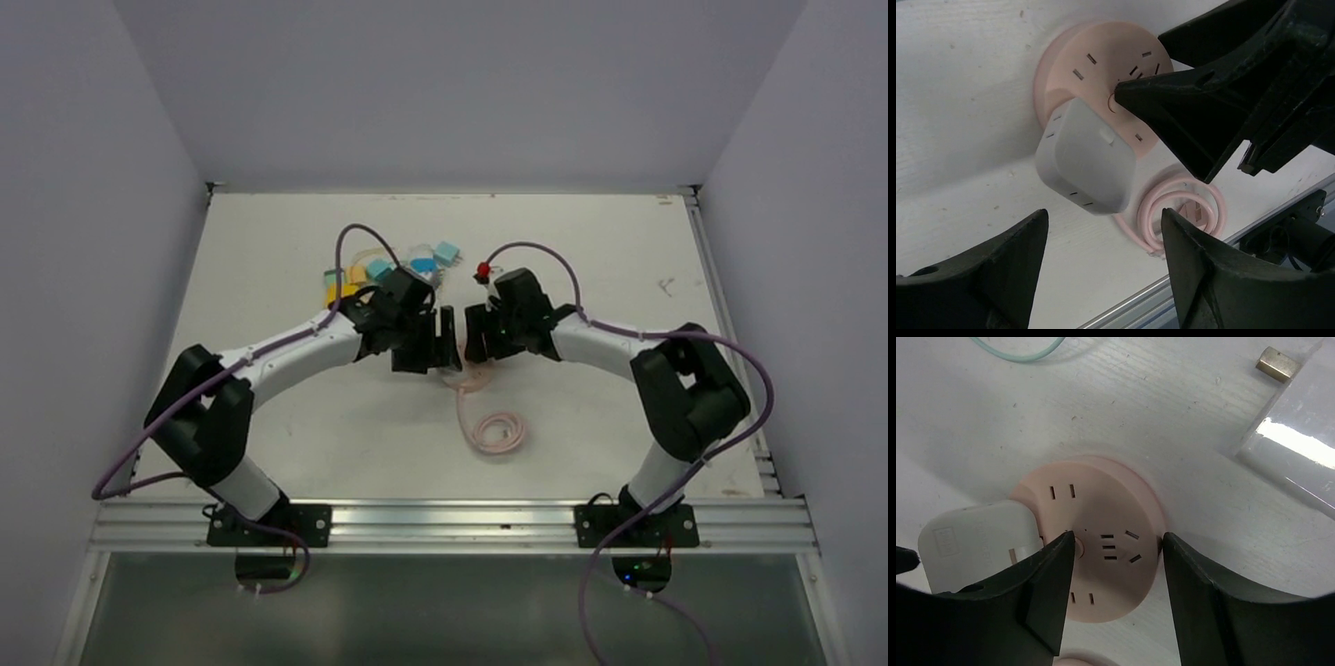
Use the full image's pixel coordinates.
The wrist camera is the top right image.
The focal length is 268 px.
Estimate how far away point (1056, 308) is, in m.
0.275
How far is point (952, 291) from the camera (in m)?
0.060
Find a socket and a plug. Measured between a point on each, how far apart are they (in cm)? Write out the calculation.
Socket: at (1095, 58), depth ≈ 16.3 cm
Plug: at (1084, 161), depth ≈ 14.8 cm
Offset in the image plane ≈ 6.3 cm
Depth offset = 16.3 − 14.8 = 1.5 cm
Straight-line distance = √(offset in the image plane² + depth offset²) = √(6.3² + 1.5²) = 6.5 cm
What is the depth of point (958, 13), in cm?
14.7
